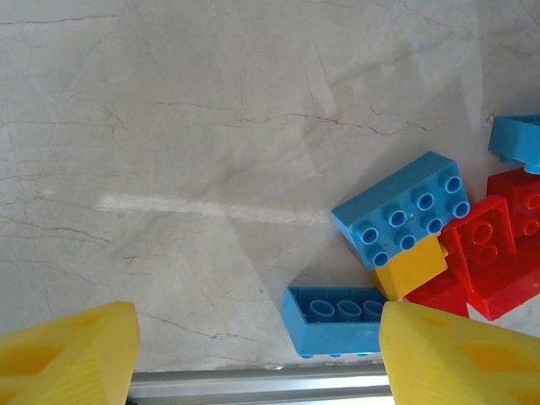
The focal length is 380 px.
- which is further from the gripper's fingertips, the yellow brick at (414, 266) or the studded blue brick at (534, 141)? give the object's name.
- The studded blue brick.
- Pick the studded blue brick at (534, 141) as your reference: is the blue lego at (408, 207) to the left or to the right in the frame?
- Left.
- Starting from the studded blue brick at (534, 141), which way in the image do you go to reach the blue lego at (408, 207): up or down?
- Down.
